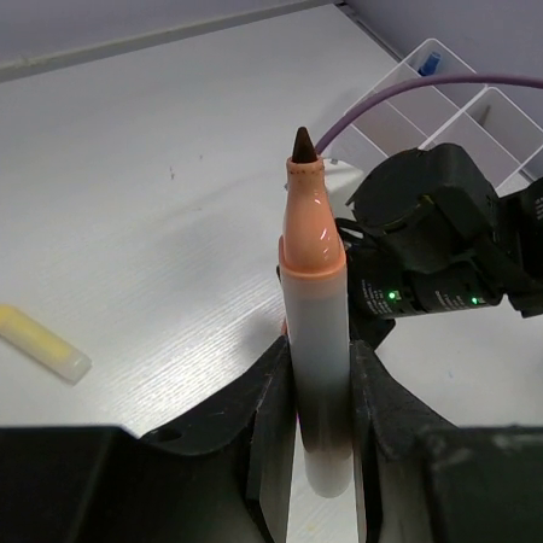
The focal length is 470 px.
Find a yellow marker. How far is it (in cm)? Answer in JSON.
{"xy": [45, 346], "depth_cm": 37.6}
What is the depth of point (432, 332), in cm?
52.4
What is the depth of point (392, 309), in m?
0.350
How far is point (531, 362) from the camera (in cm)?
54.9
